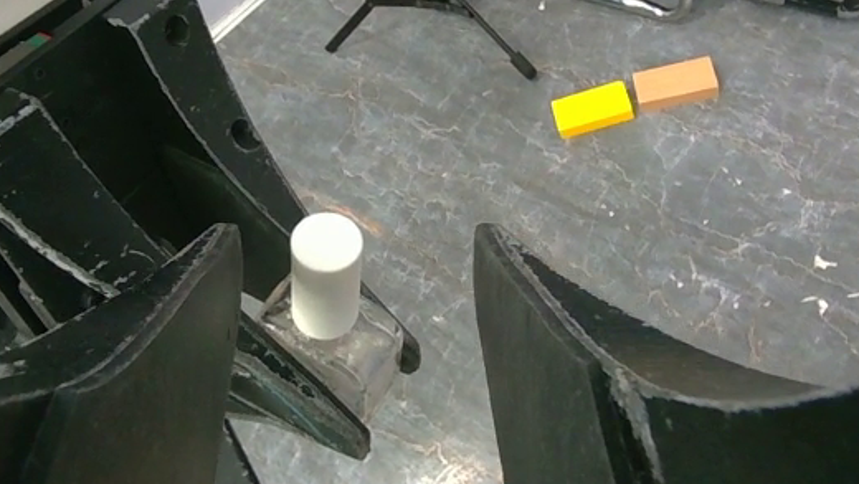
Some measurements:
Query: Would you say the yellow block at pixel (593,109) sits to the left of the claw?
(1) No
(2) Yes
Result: 1
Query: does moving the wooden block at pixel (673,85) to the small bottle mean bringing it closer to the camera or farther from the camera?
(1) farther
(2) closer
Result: 2
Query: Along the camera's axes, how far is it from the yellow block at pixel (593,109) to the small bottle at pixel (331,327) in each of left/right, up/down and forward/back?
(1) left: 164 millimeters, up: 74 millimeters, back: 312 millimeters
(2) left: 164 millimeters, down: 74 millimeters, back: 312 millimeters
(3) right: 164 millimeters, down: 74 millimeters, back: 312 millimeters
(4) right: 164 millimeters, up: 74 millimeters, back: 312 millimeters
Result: 2
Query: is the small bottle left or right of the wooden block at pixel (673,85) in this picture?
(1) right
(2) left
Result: 2
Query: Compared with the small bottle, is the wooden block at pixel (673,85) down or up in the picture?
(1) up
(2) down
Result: 1
